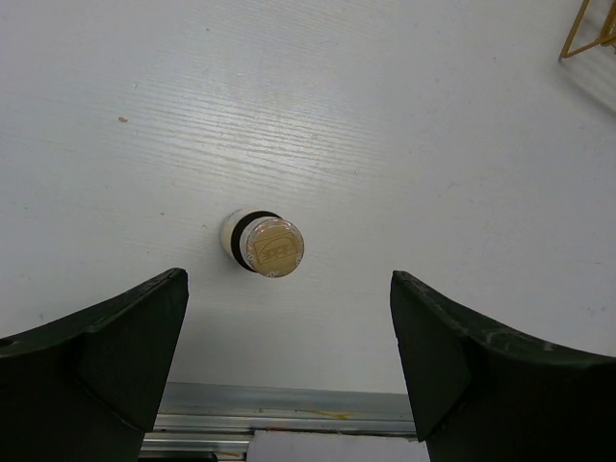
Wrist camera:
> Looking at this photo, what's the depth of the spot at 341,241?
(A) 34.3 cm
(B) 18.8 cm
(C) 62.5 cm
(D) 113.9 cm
(A) 34.3 cm
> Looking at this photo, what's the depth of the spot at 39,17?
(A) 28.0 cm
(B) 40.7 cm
(A) 28.0 cm
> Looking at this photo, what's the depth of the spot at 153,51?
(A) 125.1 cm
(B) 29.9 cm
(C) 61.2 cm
(B) 29.9 cm
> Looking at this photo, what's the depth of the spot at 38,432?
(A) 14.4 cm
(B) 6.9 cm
(B) 6.9 cm
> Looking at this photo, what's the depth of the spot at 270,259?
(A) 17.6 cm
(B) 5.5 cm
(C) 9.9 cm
(A) 17.6 cm
